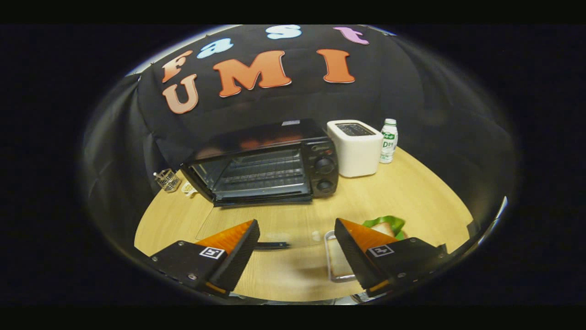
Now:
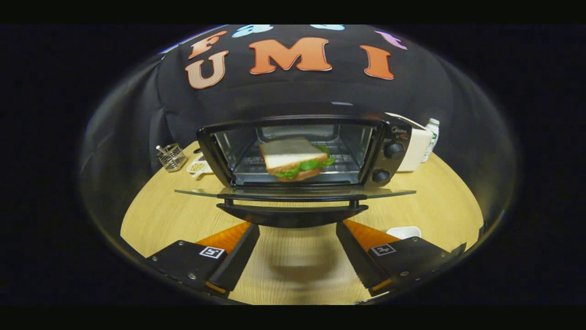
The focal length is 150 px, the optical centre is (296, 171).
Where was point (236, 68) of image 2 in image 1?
[207, 91]
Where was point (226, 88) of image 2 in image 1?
[203, 111]
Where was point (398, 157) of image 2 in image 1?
[328, 169]
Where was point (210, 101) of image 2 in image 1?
[192, 126]
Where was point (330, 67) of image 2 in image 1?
[290, 80]
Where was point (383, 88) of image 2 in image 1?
[345, 93]
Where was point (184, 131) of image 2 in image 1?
[175, 154]
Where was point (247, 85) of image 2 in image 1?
[221, 108]
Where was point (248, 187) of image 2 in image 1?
[225, 201]
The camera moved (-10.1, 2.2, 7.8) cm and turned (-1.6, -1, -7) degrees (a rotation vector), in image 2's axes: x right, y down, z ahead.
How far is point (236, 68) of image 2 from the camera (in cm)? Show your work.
Match in image 1: (207, 91)
Lens distortion: too large to triangulate
Depth ~ 46.7 cm
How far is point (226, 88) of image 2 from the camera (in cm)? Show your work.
Match in image 1: (203, 111)
Lens distortion: too large to triangulate
Depth ~ 54.1 cm
